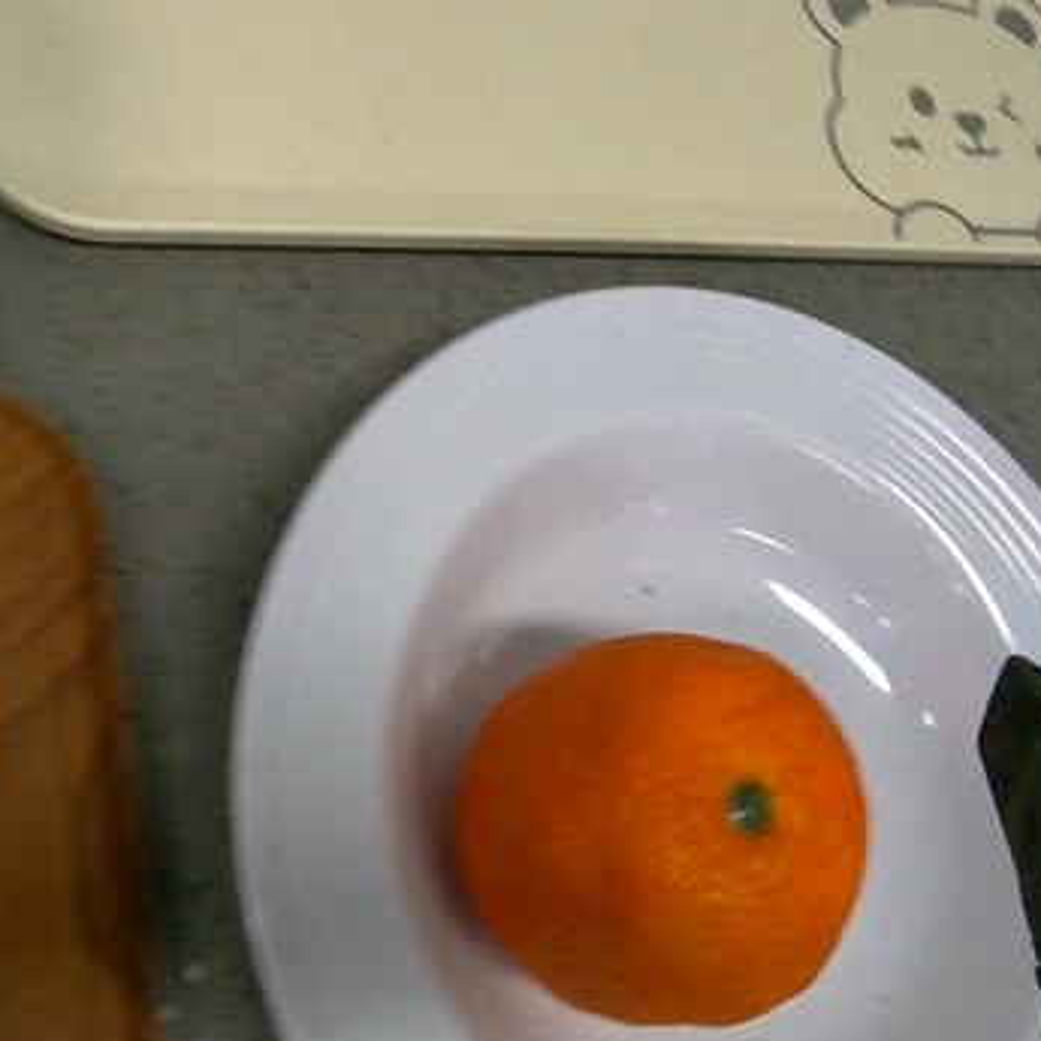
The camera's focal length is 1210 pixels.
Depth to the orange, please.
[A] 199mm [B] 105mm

A

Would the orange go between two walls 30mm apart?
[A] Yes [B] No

B

